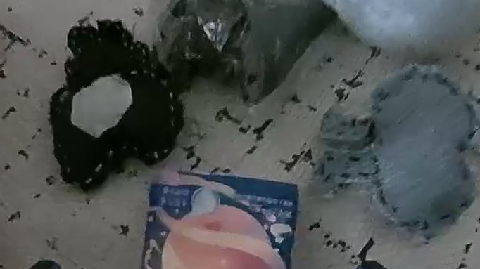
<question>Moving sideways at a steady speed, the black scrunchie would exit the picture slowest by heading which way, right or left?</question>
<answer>Right</answer>
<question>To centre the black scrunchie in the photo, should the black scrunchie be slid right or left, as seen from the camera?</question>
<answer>Right</answer>
